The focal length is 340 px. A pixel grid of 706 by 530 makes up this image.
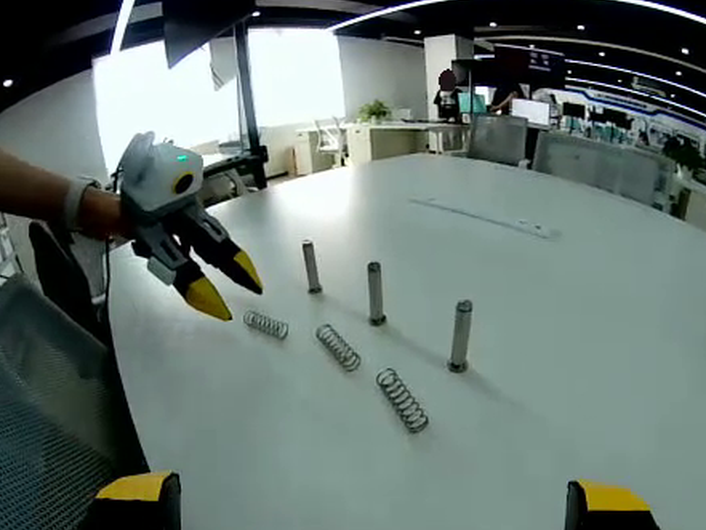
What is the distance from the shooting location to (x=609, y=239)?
46.7cm

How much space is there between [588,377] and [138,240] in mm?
424

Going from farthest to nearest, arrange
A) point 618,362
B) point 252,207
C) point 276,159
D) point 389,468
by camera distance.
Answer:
point 276,159, point 252,207, point 618,362, point 389,468

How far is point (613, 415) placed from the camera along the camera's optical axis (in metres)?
0.18

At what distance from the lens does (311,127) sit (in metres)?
4.64

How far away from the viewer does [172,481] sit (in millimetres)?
89

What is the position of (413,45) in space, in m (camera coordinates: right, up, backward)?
(0.974, 3.821, -4.896)

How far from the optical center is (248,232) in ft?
1.92

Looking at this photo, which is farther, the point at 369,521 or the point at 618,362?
the point at 618,362

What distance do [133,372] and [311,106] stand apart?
491.2 centimetres

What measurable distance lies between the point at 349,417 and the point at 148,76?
4.39 meters

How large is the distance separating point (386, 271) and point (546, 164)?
0.94m

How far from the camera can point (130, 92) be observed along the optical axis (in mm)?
2974

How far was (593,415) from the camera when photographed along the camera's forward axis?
0.606 feet

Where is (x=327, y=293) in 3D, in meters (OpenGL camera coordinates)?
(-0.028, -0.031, -0.368)

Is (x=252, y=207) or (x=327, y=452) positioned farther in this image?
(x=252, y=207)

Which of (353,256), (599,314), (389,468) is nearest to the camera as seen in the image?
(389,468)

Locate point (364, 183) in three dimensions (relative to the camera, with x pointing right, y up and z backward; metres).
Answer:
(0.027, 0.203, -0.825)

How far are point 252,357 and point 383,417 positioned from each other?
0.13 m

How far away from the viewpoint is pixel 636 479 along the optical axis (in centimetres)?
12.8

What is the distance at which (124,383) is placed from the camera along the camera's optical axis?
0.26m

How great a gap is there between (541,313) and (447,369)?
0.13 m
